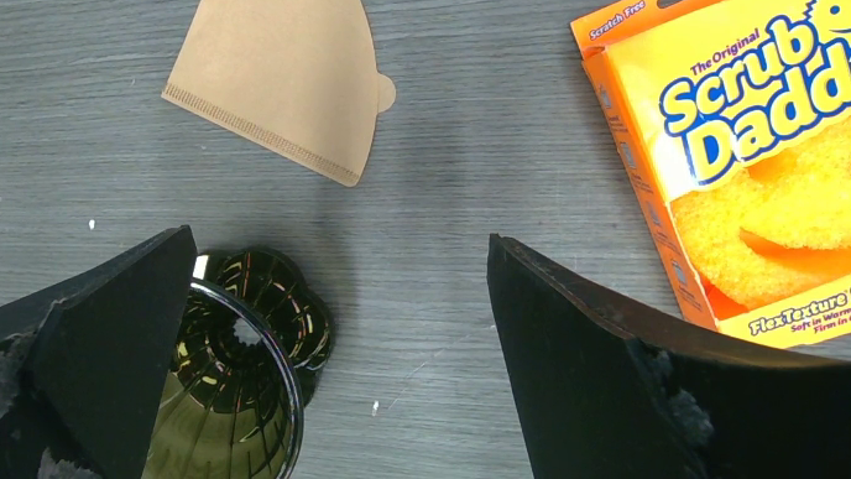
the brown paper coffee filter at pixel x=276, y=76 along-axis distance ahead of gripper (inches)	5.3
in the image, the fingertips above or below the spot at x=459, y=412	above
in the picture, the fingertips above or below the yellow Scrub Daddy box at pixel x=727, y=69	below
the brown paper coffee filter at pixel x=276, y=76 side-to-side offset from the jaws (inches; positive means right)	-1.3
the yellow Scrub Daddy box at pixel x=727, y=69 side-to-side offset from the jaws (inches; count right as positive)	+5.7
